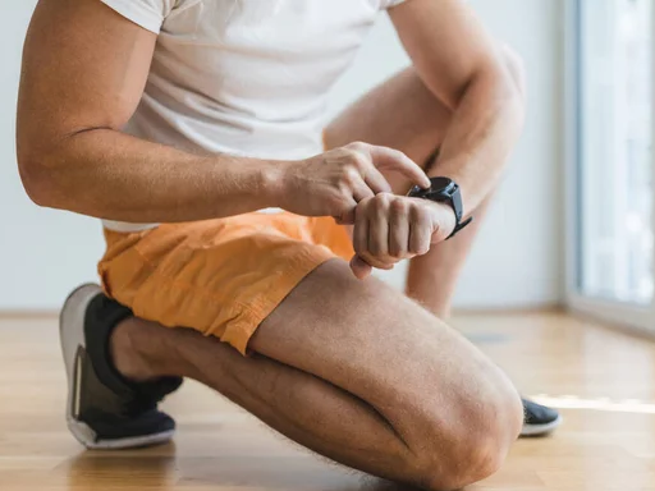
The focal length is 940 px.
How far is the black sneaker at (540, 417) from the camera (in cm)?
145.6
